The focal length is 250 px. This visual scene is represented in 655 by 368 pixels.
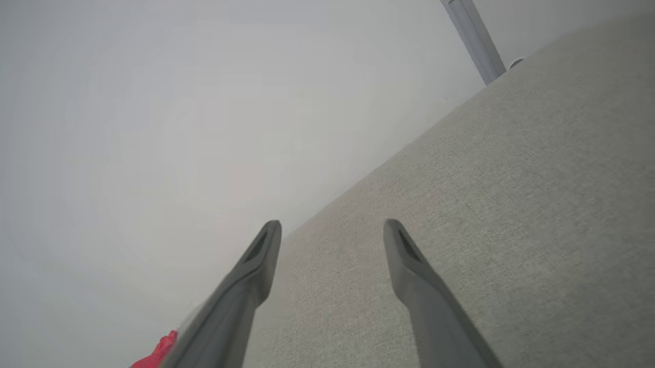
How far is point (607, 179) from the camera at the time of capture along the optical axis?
0.557 ft

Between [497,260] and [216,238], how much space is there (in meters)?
0.68

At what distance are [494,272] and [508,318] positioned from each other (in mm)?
32

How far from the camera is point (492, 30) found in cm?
52.0

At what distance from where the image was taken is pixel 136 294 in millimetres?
781

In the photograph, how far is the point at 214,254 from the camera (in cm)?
72.3

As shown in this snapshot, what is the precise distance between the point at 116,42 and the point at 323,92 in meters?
0.41

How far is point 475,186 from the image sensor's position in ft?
0.80

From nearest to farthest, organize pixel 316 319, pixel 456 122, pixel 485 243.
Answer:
pixel 485 243 → pixel 316 319 → pixel 456 122

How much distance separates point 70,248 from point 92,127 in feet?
1.36

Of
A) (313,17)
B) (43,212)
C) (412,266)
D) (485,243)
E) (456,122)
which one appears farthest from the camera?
(43,212)

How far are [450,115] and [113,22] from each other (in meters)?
0.63

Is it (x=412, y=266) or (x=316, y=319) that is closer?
(x=412, y=266)

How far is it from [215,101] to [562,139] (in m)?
0.56

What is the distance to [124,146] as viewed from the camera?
565mm

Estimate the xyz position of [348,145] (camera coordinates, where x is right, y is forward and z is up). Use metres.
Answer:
(0.051, 0.584, 0.087)

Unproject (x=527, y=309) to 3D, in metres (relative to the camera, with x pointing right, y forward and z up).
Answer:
(0.126, 0.154, -0.079)

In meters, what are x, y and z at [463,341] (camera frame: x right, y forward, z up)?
(0.032, 0.058, -0.037)

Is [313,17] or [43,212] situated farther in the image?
[43,212]

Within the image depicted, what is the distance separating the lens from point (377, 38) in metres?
0.48

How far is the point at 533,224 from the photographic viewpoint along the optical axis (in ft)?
0.60

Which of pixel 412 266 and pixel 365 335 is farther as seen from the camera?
pixel 365 335

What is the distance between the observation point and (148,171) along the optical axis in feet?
1.96
